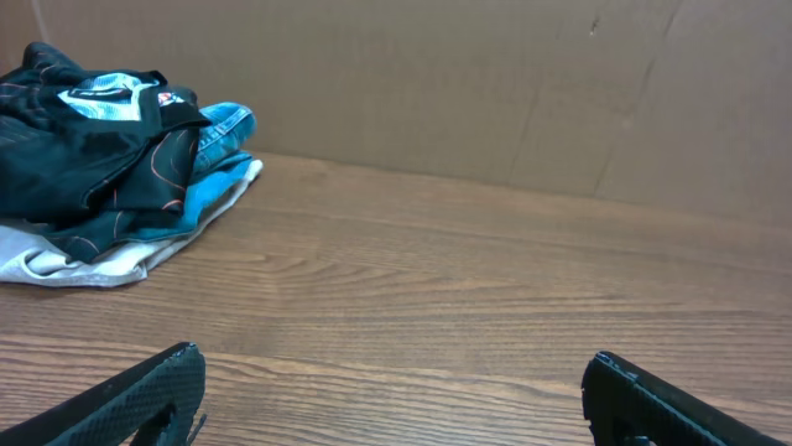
<question>Left or right of the gripper: the black cloth at x=92, y=171?
[1] right [2] left</question>
<answer>2</answer>
<question>Is the gripper going to be short of the black cloth at x=92, y=171 even after moving 0.12 m in the direction it points?
[1] No [2] Yes</question>
<answer>2</answer>
